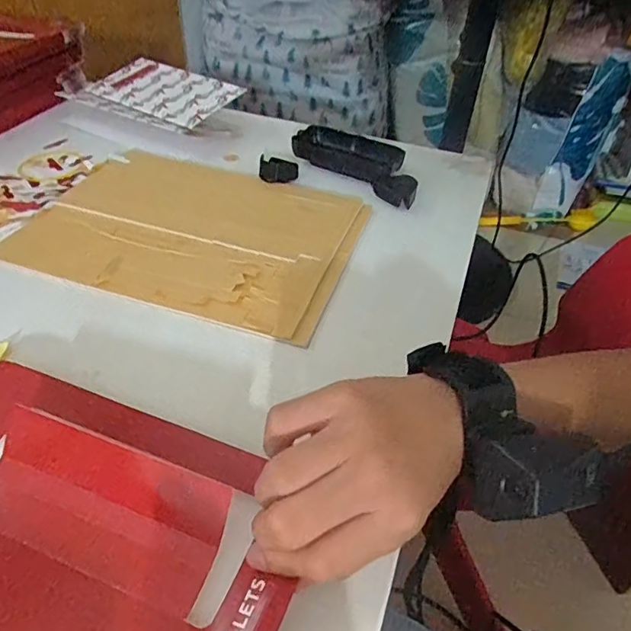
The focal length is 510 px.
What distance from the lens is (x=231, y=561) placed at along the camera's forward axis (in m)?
0.220

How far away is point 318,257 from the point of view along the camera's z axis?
1.339ft

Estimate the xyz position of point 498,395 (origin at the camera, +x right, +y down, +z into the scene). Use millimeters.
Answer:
(90, 39, 250)

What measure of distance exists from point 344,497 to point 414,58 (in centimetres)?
125.2

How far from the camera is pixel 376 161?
50.6 cm

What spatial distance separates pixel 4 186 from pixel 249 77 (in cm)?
98.8

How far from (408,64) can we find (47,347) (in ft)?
3.866

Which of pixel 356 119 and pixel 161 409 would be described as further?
pixel 356 119

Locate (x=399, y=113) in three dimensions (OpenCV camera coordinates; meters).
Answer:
(0.225, -0.540, 1.358)

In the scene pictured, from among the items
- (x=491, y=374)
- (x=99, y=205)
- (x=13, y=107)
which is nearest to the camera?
(x=491, y=374)

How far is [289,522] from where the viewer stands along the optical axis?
7.44 inches

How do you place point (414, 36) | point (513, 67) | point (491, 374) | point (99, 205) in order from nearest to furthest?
1. point (491, 374)
2. point (99, 205)
3. point (414, 36)
4. point (513, 67)

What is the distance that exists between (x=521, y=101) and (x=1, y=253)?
1.257 meters

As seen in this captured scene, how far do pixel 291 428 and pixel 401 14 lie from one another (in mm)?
1169

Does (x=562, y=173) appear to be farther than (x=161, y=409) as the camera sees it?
Yes

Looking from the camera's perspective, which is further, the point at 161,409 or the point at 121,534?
the point at 161,409

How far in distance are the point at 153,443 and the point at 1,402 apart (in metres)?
0.093

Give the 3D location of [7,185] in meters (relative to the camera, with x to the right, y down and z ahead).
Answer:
(-0.280, -0.118, 0.463)

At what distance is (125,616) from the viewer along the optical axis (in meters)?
0.211

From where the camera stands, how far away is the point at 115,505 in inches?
9.38

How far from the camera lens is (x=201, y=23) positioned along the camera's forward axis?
1257 millimetres

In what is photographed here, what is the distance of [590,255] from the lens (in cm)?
141.0

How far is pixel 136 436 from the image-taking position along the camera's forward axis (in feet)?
0.871
